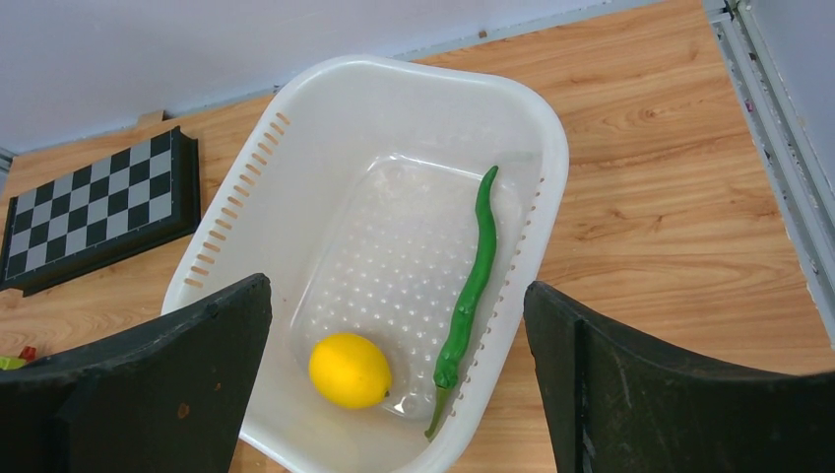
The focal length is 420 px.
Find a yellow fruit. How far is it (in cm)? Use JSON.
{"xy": [349, 371], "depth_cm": 39.1}
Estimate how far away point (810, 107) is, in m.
0.419
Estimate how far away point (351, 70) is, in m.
0.410
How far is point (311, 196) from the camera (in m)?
0.476
